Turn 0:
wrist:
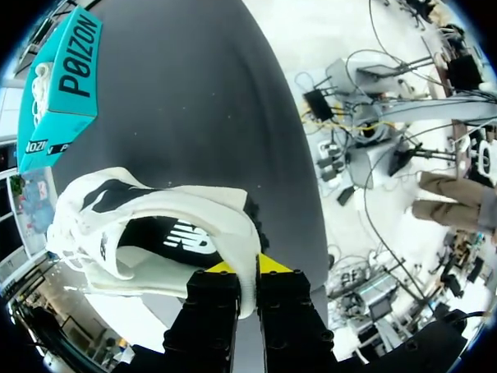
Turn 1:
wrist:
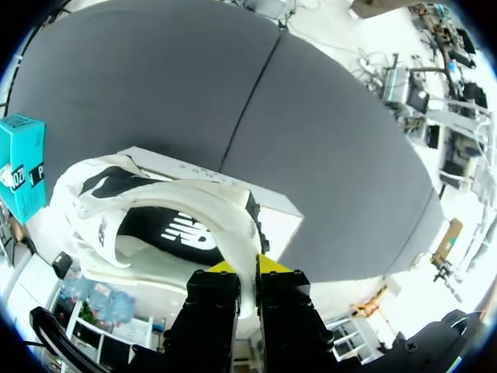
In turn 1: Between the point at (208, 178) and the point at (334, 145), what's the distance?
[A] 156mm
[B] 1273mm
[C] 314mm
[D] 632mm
[C] 314mm
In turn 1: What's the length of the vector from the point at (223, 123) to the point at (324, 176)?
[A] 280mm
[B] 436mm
[A] 280mm
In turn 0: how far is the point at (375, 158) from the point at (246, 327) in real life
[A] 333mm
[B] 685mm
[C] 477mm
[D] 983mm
[D] 983mm
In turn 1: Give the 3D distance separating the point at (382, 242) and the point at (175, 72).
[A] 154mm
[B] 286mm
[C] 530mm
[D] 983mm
[D] 983mm
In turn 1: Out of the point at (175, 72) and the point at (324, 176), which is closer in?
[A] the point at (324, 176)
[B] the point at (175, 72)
[B] the point at (175, 72)
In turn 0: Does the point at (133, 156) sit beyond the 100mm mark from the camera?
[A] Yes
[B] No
[A] Yes
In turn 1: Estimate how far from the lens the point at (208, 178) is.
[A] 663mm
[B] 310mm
[B] 310mm
